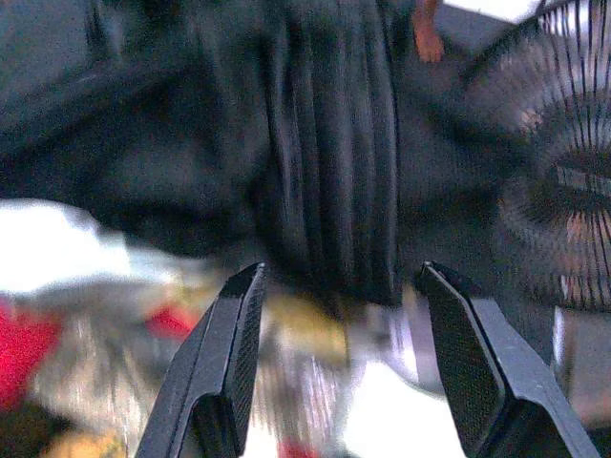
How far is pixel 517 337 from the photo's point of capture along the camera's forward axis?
79mm

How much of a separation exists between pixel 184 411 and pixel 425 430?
772 mm

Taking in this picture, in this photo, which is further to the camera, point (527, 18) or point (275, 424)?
point (275, 424)

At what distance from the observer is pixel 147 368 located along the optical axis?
0.49 metres

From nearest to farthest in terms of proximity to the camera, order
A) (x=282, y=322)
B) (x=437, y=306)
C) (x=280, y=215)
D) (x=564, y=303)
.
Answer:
(x=437, y=306), (x=280, y=215), (x=282, y=322), (x=564, y=303)

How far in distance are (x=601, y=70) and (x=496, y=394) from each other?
401mm

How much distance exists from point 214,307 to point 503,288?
0.49 m

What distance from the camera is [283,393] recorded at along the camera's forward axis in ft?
1.61

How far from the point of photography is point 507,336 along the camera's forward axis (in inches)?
3.09

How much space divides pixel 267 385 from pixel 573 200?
0.41 meters

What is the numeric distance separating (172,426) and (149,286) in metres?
0.15

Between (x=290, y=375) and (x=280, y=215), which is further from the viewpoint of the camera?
(x=290, y=375)

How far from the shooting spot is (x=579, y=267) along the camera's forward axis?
445mm

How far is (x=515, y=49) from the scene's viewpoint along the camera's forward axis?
36.2 centimetres

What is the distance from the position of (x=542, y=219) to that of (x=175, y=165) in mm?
440

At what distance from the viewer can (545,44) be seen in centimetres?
35.2

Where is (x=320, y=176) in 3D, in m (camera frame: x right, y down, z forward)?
(0.006, -0.017, 0.134)

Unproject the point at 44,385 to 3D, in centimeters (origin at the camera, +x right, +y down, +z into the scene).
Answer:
(-31.7, 19.4, 47.2)

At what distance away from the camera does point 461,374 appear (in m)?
0.09

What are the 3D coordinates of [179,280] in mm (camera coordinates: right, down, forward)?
(-63, 28, 198)

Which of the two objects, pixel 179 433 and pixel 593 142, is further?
pixel 593 142

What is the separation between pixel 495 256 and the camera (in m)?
0.47

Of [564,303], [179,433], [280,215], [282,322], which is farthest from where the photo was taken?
[564,303]
